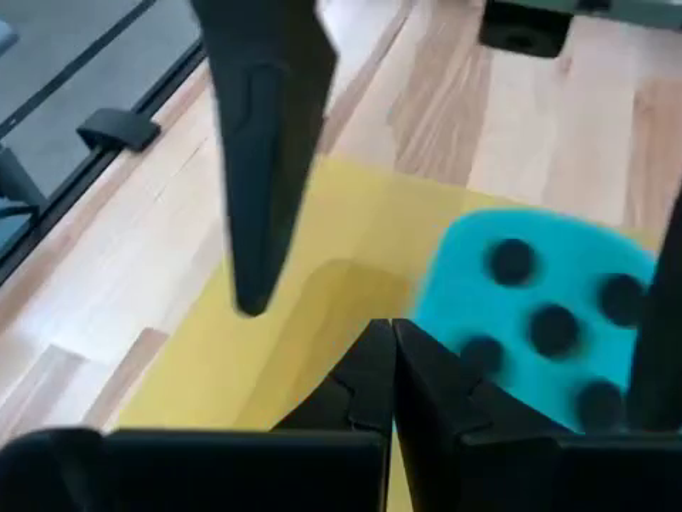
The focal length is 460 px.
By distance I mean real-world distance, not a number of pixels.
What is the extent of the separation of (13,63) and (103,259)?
1.986 meters

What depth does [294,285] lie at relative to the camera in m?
0.246

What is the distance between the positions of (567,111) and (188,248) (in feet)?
0.841

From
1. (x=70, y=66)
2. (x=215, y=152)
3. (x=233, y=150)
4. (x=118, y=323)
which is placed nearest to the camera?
(x=233, y=150)

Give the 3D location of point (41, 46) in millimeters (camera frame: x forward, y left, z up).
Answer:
(1805, 1163, 815)

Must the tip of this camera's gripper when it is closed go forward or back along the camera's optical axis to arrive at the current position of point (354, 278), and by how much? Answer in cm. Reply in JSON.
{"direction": "forward", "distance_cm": 13.6}

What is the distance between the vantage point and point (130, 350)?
235mm

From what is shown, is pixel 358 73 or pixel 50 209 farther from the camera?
pixel 358 73

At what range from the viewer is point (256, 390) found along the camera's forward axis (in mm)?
216

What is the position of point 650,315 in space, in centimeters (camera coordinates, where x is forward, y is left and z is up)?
(8.8, -6.0, -1.1)

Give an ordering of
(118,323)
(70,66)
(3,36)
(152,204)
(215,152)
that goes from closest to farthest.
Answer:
(118,323) < (152,204) < (215,152) < (3,36) < (70,66)

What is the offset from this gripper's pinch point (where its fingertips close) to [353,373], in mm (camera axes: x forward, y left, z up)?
(-34, 10, 0)

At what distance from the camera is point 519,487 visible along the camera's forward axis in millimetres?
42

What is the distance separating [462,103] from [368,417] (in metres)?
0.295

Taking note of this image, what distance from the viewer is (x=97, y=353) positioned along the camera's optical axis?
23.6 centimetres

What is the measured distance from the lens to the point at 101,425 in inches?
8.44

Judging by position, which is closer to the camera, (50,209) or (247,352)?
(247,352)

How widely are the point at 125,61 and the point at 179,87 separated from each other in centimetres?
163.3

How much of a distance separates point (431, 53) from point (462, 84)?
0.045 metres

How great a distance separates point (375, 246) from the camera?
255 millimetres

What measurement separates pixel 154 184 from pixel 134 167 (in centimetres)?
2.4

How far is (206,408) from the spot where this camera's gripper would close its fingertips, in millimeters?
139

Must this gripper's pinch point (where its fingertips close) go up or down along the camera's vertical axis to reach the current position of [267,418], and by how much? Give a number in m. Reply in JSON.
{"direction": "down", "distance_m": 0.055}

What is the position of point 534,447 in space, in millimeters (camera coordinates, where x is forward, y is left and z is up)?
(40, -17, -17)

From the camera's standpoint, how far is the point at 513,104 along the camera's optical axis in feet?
1.016

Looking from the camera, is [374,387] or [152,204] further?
[152,204]

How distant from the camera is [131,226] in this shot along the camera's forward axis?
0.926 feet
